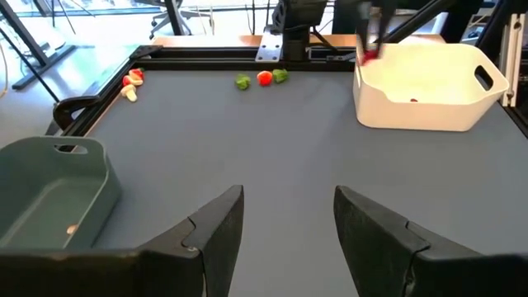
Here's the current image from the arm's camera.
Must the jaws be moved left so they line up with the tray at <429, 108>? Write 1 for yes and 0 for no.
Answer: 0
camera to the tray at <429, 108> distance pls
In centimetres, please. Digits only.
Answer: 38.8
